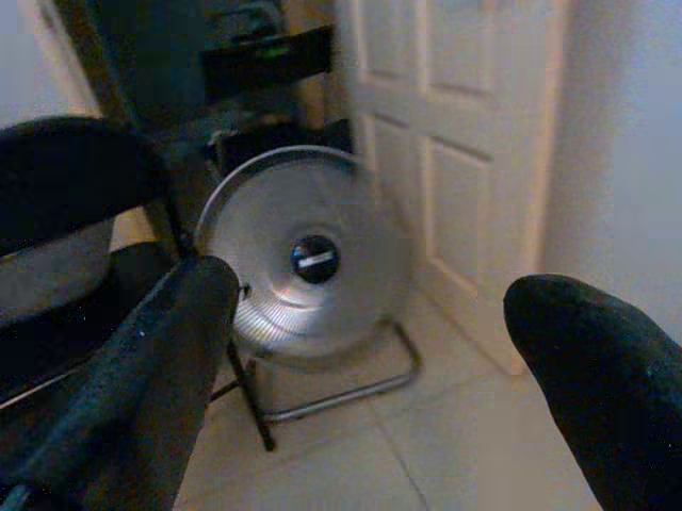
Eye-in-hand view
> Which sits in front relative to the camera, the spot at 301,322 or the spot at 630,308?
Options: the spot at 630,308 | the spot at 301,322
the spot at 630,308
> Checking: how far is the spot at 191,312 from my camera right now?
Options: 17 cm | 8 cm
8 cm
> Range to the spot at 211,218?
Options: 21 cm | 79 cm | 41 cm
79 cm
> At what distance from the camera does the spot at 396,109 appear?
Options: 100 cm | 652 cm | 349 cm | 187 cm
100 cm
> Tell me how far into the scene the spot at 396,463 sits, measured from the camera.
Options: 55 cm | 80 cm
80 cm
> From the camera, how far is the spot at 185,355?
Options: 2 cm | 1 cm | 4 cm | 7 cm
7 cm
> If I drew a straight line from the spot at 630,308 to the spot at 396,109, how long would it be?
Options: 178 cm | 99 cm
99 cm
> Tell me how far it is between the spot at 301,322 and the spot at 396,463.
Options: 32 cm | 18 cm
32 cm
